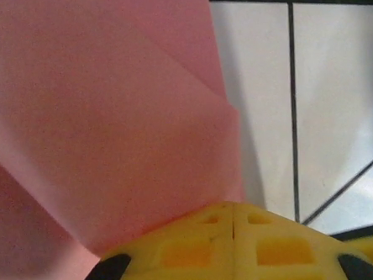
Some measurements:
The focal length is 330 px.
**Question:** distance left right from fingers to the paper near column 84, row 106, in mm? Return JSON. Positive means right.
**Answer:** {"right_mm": -31}

